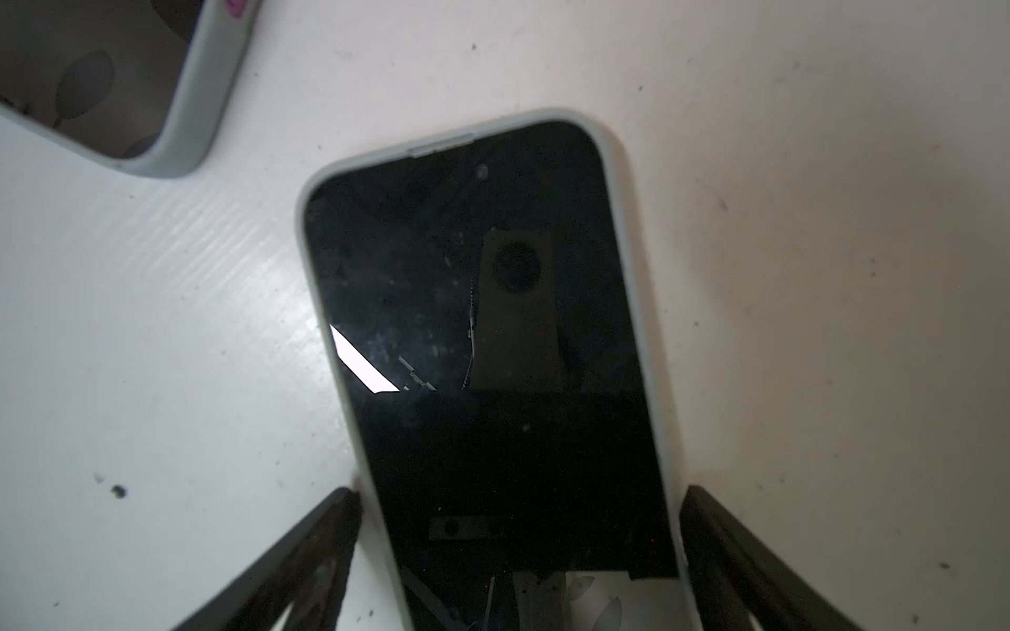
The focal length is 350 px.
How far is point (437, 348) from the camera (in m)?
0.086
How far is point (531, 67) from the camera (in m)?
0.088
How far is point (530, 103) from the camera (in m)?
0.088
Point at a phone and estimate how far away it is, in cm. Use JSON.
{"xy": [461, 246], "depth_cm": 8.3}
